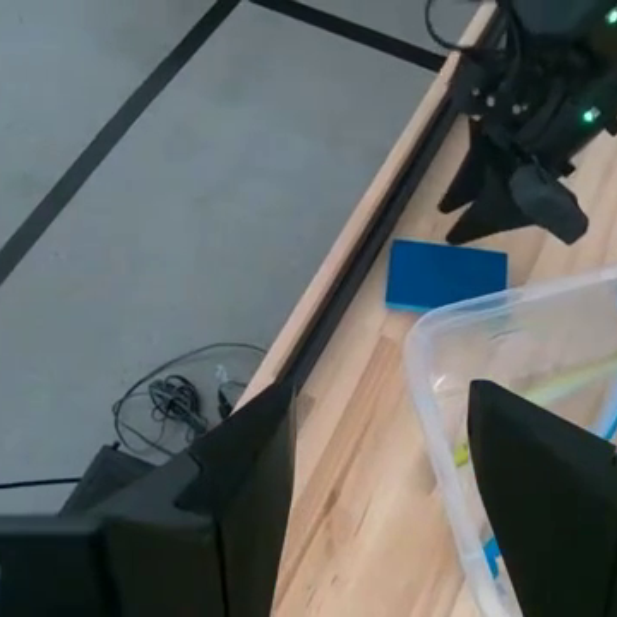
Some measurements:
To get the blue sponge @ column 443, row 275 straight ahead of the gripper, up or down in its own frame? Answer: Go down.
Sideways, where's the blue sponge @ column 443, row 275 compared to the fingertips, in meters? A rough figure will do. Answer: 0.08m right.
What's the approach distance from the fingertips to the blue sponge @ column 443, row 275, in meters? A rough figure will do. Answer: It's 0.38m.
